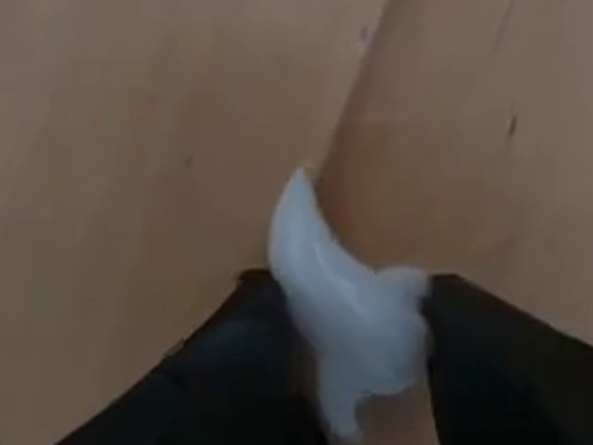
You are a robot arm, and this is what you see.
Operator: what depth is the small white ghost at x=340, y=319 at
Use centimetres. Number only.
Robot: 9.4
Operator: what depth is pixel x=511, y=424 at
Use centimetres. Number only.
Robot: 7.7
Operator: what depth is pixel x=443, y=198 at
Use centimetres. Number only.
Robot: 10.5
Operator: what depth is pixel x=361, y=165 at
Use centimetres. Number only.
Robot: 10.4
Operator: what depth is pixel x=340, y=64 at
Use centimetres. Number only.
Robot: 10.2
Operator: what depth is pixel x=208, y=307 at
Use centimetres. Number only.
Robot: 10.4
